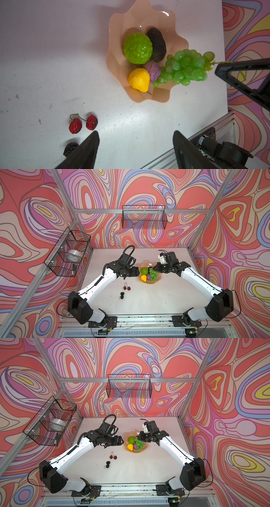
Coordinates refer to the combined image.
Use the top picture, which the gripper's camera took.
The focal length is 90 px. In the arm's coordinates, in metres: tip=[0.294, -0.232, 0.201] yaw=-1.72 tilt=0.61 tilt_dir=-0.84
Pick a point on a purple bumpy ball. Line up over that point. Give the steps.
Purple bumpy ball: at (153, 70)
Where the gripper would land: (106, 102)
Offset right in the picture ~ 0.112 m
Offset up in the picture ~ 0.081 m
Picture right, in the arm's axes = (cos(yaw), sin(yaw)) = (cos(-1.72), sin(-1.72)) = (-0.149, -0.989)
Picture up, in the arm's axes = (-sin(yaw), cos(yaw)) = (0.989, -0.149)
Move = offset right * picture right + offset up * picture up = 0.112 * (-0.149, -0.989) + 0.081 * (0.989, -0.149) = (0.063, -0.123) m
Target = tip + move = (0.294, -0.232) + (0.063, -0.123) = (0.357, -0.355) m
Distance to move = sqrt(0.063**2 + (-0.123)**2) = 0.138 m
Lined up before moving (within 0.02 m)? 0.138 >= 0.02, so no
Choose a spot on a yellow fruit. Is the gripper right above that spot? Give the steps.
Yellow fruit: at (139, 79)
Where the gripper would land: (106, 102)
Offset right in the picture ~ 0.066 m
Offset up in the picture ~ 0.058 m
Picture right, in the arm's axes = (cos(yaw), sin(yaw)) = (cos(-1.72), sin(-1.72)) = (-0.149, -0.989)
Picture up, in the arm's axes = (-sin(yaw), cos(yaw)) = (0.989, -0.149)
Move = offset right * picture right + offset up * picture up = 0.066 * (-0.149, -0.989) + 0.058 * (0.989, -0.149) = (0.048, -0.074) m
Target = tip + move = (0.294, -0.232) + (0.048, -0.074) = (0.342, -0.306) m
Distance to move = sqrt(0.048**2 + (-0.074)**2) = 0.088 m
Lined up (within 0.02 m)? 0.088 >= 0.02, so no
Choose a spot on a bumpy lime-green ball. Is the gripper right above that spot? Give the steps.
Bumpy lime-green ball: at (138, 48)
Where the gripper would land: (106, 102)
Offset right in the picture ~ 0.060 m
Offset up in the picture ~ 0.126 m
Picture right, in the arm's axes = (cos(yaw), sin(yaw)) = (cos(-1.72), sin(-1.72)) = (-0.149, -0.989)
Picture up, in the arm's axes = (-sin(yaw), cos(yaw)) = (0.989, -0.149)
Move = offset right * picture right + offset up * picture up = 0.060 * (-0.149, -0.989) + 0.126 * (0.989, -0.149) = (0.116, -0.078) m
Target = tip + move = (0.294, -0.232) + (0.116, -0.078) = (0.410, -0.310) m
Distance to move = sqrt(0.116**2 + (-0.078)**2) = 0.140 m
Lined up (within 0.02 m)? 0.140 >= 0.02, so no
